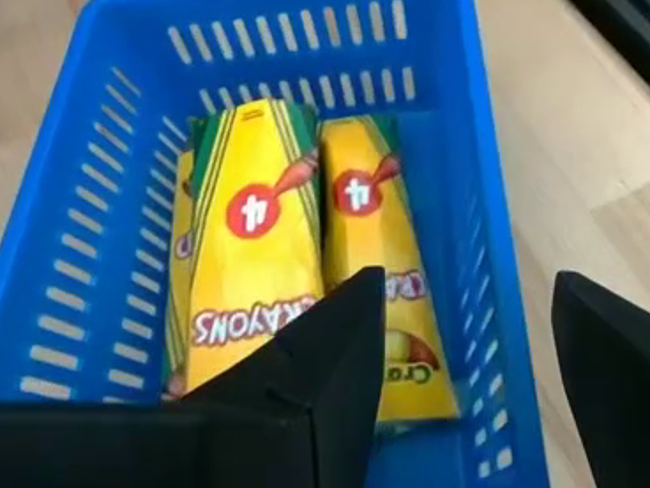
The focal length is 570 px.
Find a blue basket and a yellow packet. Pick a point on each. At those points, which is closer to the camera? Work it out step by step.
Blue basket: pixel (345, 36), depth ≈ 19.1 cm
Yellow packet: pixel (255, 287), depth ≈ 14.2 cm
Compare the depths: 14.2 < 19.1
Closer: yellow packet
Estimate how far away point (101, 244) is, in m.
0.160
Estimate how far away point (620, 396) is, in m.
0.078
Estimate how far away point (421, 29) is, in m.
0.189
